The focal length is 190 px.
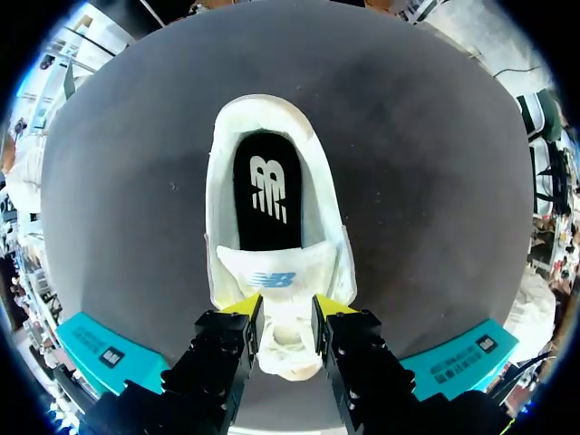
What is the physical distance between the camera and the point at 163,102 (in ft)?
0.609

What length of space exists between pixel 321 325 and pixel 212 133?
215 mm

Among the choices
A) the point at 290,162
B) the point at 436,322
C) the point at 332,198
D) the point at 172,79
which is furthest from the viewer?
the point at 436,322

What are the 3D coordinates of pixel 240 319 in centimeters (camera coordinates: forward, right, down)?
(8.3, -2.3, 4.7)

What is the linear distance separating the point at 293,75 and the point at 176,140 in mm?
164

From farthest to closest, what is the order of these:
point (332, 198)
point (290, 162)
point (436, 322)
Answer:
point (436, 322), point (290, 162), point (332, 198)

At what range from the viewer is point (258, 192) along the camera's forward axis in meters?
0.160

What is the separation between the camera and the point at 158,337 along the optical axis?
0.235m

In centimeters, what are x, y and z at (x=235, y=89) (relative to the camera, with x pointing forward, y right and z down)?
(18.5, -6.4, -16.0)

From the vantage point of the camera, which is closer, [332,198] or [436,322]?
[332,198]

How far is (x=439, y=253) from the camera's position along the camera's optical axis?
208 mm

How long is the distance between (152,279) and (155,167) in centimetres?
15.8

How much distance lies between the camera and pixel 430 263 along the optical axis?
0.210 meters

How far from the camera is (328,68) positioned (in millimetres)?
179

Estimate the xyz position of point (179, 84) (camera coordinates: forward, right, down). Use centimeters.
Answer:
(18.2, -15.0, -19.0)

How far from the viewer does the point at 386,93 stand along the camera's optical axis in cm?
18.2

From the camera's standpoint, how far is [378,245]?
20.7 cm

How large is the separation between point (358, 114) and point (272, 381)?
41.1 cm

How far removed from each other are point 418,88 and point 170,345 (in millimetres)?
570

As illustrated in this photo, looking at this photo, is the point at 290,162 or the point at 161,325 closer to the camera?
the point at 290,162

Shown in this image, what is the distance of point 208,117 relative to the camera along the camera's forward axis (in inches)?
7.48
